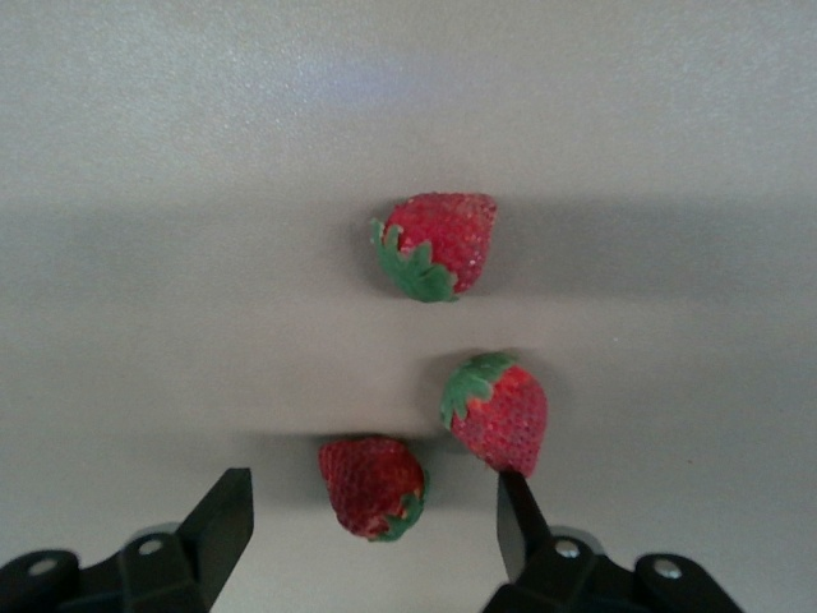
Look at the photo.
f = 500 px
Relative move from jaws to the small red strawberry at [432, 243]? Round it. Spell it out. right by one inch, up by three inches, back by one inch
